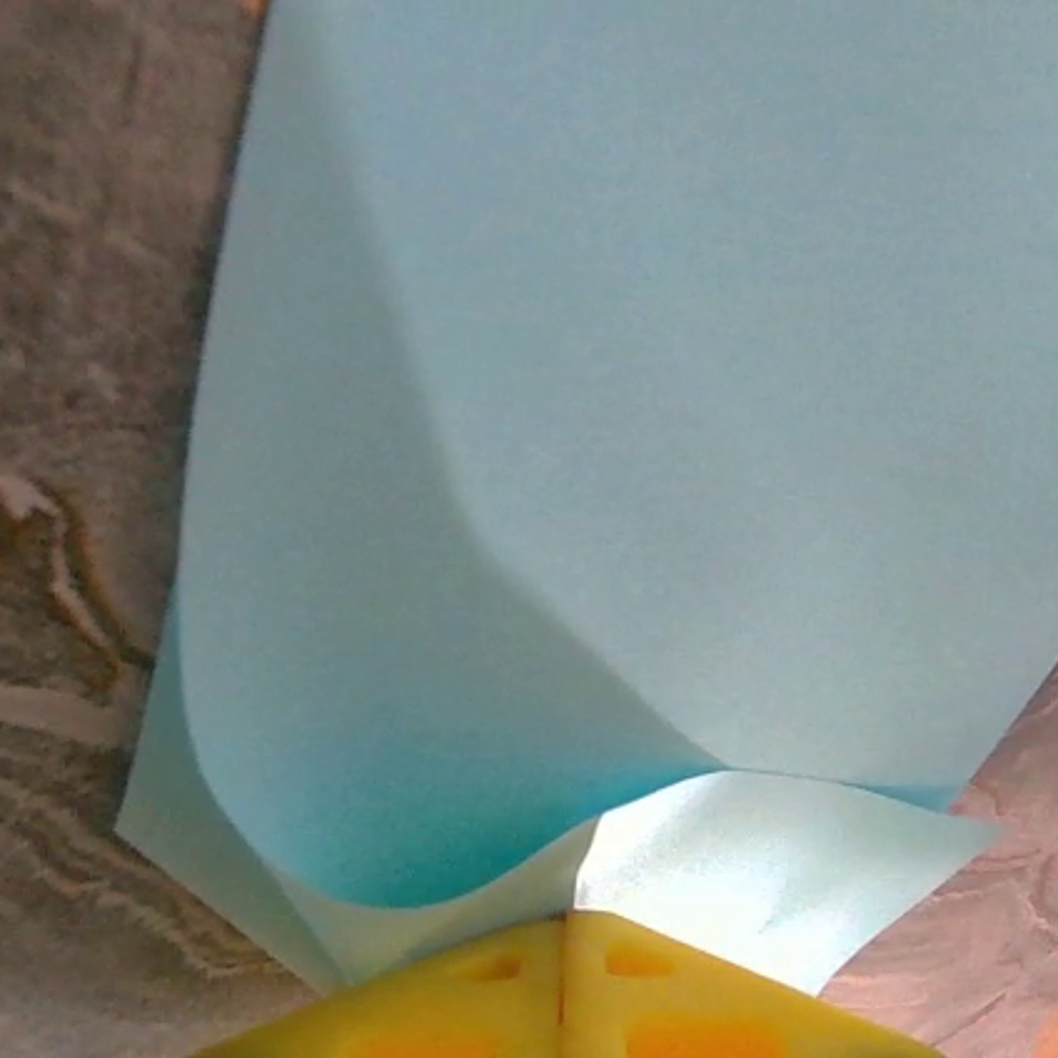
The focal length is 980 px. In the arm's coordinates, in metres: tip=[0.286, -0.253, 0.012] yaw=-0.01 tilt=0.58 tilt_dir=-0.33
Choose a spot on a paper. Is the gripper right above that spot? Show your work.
Paper: pixel (707, 388)
Going straight down, the gripper lands at: (548, 962)
Error right in the image: about 0.012 m
Error up in the image: about 0.055 m
Image right, in the arm's axes = (cos(yaw), sin(yaw)) = (cos(-0.01), sin(-0.01)) = (1.000, -0.010)
Image up, in the arm's axes = (-sin(yaw), cos(yaw)) = (0.010, 1.000)
Move = error right * image right + error up * image up = 0.012 * (1.000, -0.010) + 0.055 * (0.010, 1.000) = (0.013, 0.055) m
Goal = tip + move = (0.286, -0.253) + (0.013, 0.055) = (0.299, -0.198) m
Distance to move = sqrt(0.013^2 + 0.055^2) = 0.057 m
Lined up (within 0.02 m)? 0.057 >= 0.02, so no
